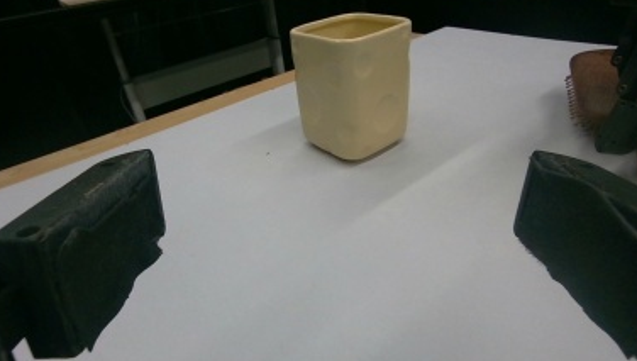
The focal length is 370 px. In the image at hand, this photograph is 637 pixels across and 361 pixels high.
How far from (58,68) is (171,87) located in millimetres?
433

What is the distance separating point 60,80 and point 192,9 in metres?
0.67

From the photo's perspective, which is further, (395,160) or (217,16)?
(217,16)

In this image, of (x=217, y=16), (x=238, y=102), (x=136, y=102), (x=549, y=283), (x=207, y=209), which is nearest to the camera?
(x=549, y=283)

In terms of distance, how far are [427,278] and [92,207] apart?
19.6 centimetres

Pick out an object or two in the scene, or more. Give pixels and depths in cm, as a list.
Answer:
- cup (353, 83): 28.4 cm
- brush bristles (590, 90): 32.5 cm

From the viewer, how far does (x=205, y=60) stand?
1.69 m

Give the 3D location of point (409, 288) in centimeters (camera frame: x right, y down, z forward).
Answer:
(5.3, 6.4, 21.7)

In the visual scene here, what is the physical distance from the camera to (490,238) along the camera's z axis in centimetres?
24.6

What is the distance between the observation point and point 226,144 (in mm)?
390

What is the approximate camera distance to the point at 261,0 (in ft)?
5.77

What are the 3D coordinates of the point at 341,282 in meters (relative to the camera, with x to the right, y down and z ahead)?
(0.014, 0.062, 0.226)

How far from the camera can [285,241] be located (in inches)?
10.19

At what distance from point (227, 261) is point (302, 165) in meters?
0.13

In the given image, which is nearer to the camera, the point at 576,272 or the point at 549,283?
the point at 576,272

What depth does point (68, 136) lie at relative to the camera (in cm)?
145.3

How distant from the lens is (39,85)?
53.19 inches

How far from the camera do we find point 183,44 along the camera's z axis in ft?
5.89
